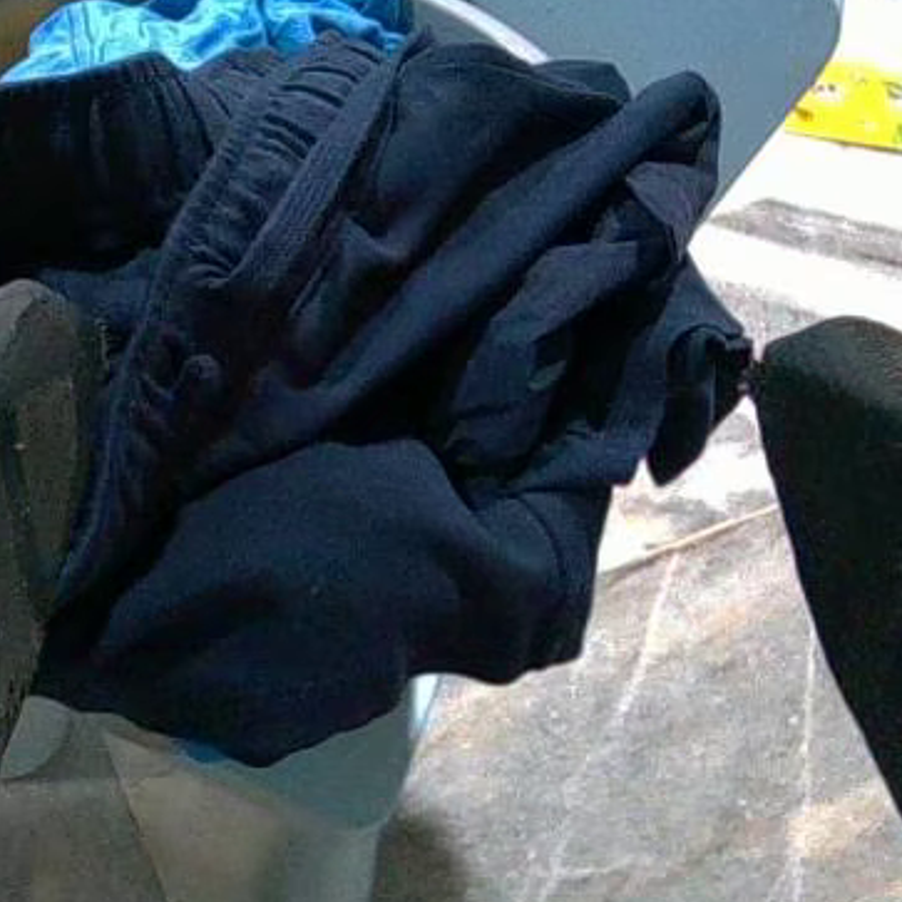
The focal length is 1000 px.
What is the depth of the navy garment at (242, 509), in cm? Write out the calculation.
Real size ≈ 18.6 cm
Edges: (187, 73), (274, 758)
Size in the image = √((274 − 187)² + (758 − 73)²) = 691 px
Distance from the camera = focal length × real size ÷ size in the image = 1000 × 18.6 ÷ 691 = 26.9 cm
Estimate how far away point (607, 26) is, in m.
0.443
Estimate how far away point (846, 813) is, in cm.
79.1
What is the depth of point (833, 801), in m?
0.796
